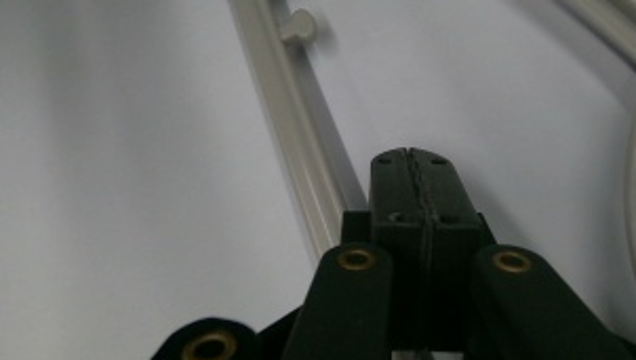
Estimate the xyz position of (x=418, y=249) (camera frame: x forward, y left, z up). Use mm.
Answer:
(76, -17, -12)

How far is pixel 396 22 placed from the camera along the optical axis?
142 mm

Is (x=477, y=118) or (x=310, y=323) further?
(x=477, y=118)

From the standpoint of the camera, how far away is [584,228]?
0.096 metres

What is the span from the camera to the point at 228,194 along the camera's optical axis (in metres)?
0.132

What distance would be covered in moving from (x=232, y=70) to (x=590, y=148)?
11.8 centimetres

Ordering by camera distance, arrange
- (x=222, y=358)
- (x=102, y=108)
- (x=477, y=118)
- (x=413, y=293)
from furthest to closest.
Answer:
(x=102, y=108), (x=477, y=118), (x=413, y=293), (x=222, y=358)

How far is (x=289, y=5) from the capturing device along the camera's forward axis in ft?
0.526

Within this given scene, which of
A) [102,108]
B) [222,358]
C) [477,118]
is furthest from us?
[102,108]

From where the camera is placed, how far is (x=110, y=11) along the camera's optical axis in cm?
18.8

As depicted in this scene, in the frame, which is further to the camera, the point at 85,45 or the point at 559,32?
the point at 85,45

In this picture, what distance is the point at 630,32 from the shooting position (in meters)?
0.108

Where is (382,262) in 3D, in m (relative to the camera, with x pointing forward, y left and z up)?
(0.069, -0.010, -0.012)

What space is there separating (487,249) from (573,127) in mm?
58

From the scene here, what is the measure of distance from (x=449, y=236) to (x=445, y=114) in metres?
0.057

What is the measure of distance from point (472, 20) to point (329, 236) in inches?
3.12

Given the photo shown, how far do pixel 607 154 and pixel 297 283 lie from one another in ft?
0.261

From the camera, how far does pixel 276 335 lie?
6.5cm

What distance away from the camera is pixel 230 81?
0.164m

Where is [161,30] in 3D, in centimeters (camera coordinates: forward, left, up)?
(17.9, 6.0, 5.8)

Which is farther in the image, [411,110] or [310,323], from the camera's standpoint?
[411,110]

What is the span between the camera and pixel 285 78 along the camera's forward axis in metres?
0.135
